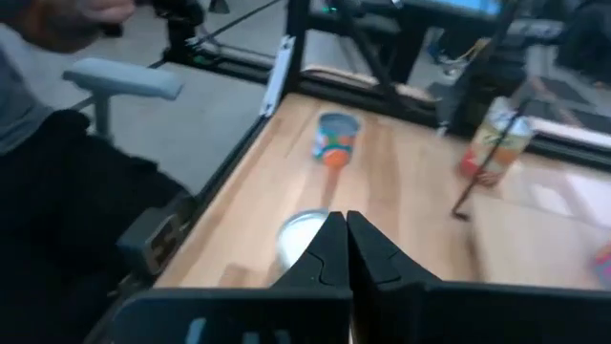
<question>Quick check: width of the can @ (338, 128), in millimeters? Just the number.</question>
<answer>55</answer>
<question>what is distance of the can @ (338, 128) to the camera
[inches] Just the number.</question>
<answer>17.6</answer>
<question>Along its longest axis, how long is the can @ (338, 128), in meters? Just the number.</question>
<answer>0.082</answer>
